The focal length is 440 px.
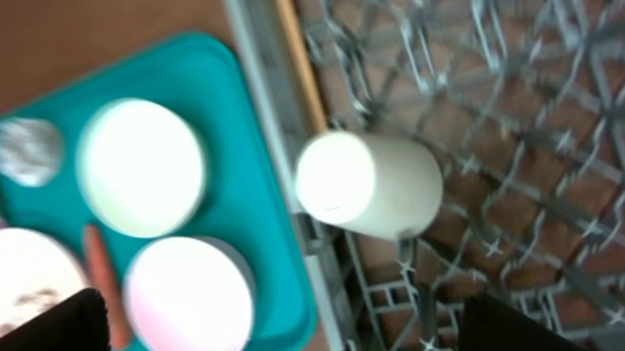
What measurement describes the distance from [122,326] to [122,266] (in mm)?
57

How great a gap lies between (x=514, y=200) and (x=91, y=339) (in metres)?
0.327

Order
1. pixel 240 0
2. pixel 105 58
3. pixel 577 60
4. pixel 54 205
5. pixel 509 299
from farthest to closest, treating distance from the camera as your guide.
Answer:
pixel 54 205 → pixel 105 58 → pixel 509 299 → pixel 577 60 → pixel 240 0

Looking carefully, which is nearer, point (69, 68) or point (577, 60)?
point (577, 60)

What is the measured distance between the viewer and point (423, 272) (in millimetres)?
371

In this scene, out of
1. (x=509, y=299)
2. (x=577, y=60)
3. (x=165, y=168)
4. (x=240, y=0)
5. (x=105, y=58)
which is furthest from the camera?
(x=105, y=58)

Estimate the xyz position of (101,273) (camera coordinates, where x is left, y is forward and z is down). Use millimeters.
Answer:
(210, 427, 98)

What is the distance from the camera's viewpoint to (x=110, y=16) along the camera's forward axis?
0.411 meters

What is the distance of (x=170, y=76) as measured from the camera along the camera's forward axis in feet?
1.317

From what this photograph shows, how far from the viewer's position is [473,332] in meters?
0.094

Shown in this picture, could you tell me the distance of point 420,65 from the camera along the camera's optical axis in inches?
13.50

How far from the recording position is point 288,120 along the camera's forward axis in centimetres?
29.9

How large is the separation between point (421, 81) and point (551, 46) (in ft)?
0.300

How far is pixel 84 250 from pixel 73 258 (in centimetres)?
1.4

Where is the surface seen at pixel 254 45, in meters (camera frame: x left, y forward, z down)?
(0.038, 0.281, -0.085)

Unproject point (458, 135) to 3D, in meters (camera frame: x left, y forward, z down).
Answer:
(-0.114, 0.351, -0.032)

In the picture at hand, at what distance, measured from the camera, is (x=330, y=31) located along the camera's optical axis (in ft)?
1.150

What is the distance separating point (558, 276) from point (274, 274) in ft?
0.747

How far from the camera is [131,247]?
0.434 metres

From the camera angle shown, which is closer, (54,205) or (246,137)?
(246,137)

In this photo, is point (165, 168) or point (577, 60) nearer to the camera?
point (577, 60)

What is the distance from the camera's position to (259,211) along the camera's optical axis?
39.9 centimetres

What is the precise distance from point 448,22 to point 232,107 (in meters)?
0.192
